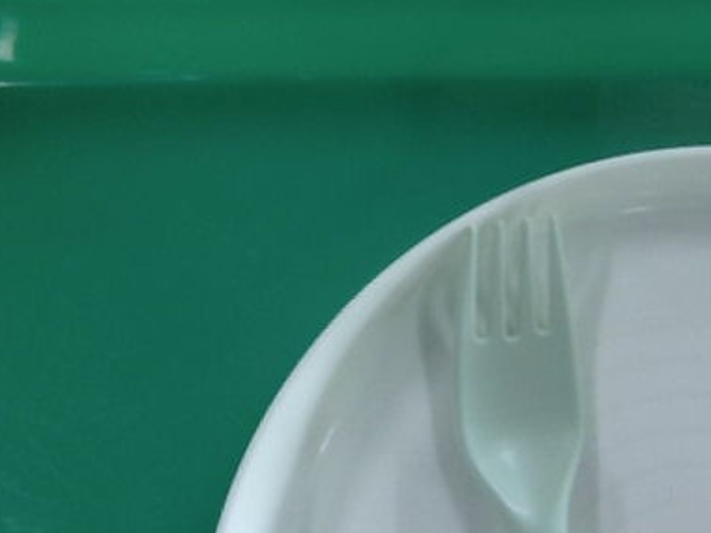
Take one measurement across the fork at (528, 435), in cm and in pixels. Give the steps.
True size ~ 2.3 cm
Endpoints: (464, 442), (581, 430)
Size in the image = sqrt((581 - 464)**2 + (442 - 430)**2) = 118 px
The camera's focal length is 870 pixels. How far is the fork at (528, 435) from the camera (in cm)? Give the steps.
Distance from the camera = focal length * true size / size in the image = 870 * 2.3 / 118 = 17.0 cm
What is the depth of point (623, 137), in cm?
17.6
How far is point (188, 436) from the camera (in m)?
0.175
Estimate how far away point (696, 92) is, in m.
0.176
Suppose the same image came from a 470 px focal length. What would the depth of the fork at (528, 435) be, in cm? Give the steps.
Distance from the camera = focal length * true size / size in the image = 470 * 2.3 / 118 = 9.2 cm
